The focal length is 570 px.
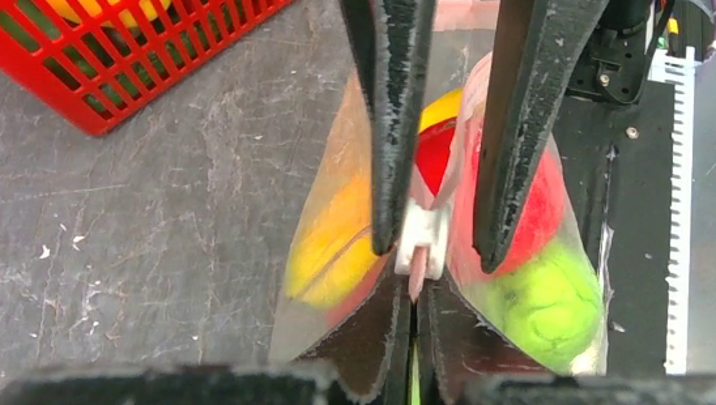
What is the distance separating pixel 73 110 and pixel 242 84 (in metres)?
0.133

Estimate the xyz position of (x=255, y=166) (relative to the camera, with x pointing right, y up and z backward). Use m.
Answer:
(-0.083, 0.030, -0.478)

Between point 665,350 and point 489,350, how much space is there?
0.368 metres

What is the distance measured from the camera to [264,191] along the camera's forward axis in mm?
467

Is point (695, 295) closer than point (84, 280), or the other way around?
point (695, 295)

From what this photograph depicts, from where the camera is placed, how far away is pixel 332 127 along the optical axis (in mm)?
482

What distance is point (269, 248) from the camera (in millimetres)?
446

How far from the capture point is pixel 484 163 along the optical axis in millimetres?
111

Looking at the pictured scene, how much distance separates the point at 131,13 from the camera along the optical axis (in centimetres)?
42.4

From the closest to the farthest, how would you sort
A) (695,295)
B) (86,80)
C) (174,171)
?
(695,295), (86,80), (174,171)

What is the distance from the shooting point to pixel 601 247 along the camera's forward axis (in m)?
0.417

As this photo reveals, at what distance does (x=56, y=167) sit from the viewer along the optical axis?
0.493 metres

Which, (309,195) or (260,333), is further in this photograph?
(309,195)

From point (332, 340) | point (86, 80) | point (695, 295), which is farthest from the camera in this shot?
point (86, 80)

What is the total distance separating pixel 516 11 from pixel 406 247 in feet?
0.167

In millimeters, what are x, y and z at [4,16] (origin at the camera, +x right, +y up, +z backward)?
(-213, 114, -365)

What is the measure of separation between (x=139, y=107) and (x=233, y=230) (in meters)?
0.141

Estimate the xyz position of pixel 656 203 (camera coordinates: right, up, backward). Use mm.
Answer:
(240, -1, -428)

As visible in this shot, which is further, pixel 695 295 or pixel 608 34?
pixel 608 34

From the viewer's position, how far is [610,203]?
0.432 meters

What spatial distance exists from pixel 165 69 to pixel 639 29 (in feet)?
1.378

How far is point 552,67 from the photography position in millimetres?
89

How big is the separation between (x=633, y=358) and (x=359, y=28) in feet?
1.157
